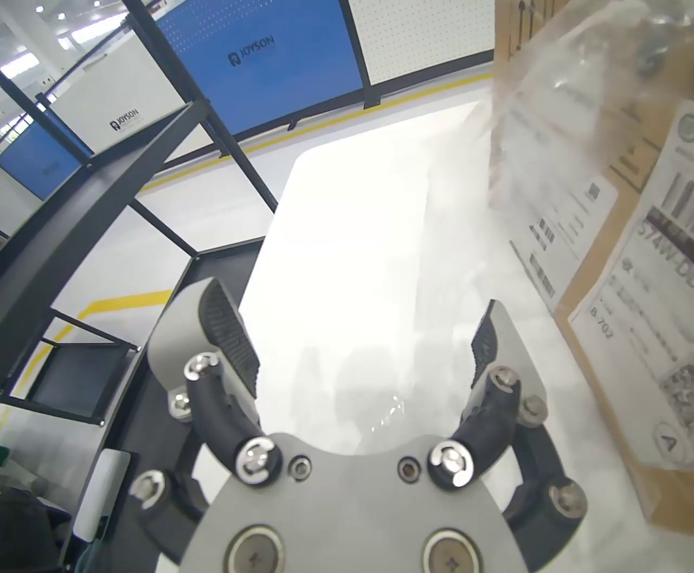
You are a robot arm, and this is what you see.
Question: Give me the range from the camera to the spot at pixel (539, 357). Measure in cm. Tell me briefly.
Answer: It's about 15.9 cm away.

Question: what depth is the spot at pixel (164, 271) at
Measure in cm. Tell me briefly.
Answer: Its depth is about 153.2 cm.

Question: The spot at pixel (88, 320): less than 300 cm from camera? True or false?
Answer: True.

